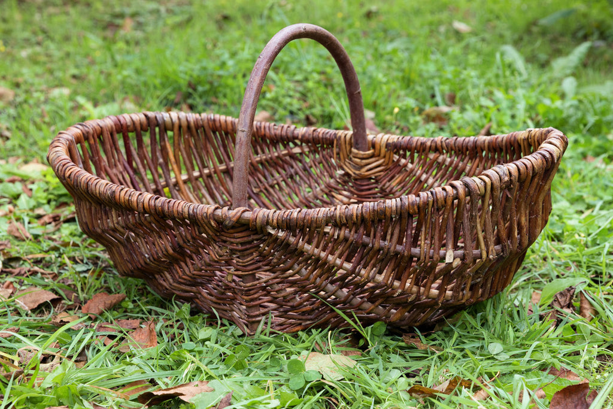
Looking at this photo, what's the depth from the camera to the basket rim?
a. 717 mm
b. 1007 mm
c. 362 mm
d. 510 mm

a

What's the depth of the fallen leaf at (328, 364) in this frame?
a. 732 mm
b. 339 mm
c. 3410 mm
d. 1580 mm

a

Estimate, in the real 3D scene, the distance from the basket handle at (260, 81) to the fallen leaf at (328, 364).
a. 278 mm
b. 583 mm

a

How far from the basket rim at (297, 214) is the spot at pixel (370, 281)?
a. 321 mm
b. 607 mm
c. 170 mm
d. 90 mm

d

